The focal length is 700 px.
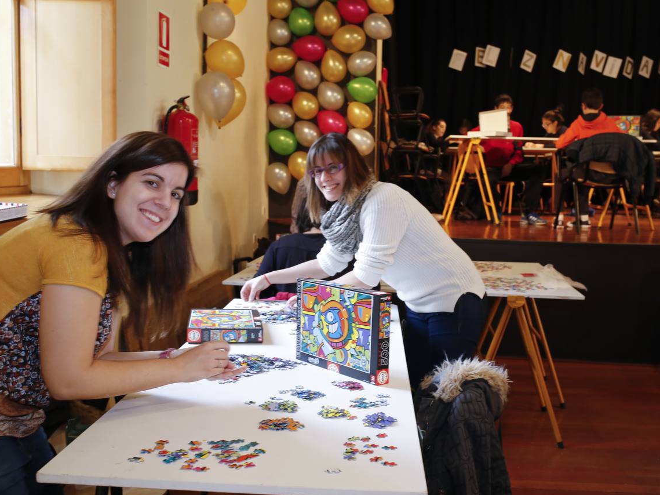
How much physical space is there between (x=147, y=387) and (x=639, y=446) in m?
2.68

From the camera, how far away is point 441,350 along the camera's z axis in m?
2.37

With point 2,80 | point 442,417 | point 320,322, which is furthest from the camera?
point 2,80

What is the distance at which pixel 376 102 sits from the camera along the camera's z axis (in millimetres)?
6311

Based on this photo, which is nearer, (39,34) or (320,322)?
(320,322)

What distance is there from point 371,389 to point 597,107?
5001mm

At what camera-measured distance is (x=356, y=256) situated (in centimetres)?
225

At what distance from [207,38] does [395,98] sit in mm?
2956

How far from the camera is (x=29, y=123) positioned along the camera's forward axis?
336cm

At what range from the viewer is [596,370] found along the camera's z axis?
14.9 feet

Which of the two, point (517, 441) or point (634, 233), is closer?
point (517, 441)

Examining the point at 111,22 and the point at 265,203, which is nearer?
the point at 111,22

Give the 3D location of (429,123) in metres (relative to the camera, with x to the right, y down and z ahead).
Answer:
(1.28, -1.60, 9.06)

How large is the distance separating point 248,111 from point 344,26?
1.17 meters

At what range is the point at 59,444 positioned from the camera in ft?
7.18

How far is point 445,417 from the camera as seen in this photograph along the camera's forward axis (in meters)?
1.41

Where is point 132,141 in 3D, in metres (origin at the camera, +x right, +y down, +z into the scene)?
(-0.39, -0.21, 1.41)

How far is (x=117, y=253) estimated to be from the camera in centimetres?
134

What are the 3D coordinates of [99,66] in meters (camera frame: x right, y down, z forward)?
(-1.08, -0.85, 3.33)

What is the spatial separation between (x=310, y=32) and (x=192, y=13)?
1953mm

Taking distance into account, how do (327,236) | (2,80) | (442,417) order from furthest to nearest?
(2,80) → (327,236) → (442,417)

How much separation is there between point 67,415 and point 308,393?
1.37 m

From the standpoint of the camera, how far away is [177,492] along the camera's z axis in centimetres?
272
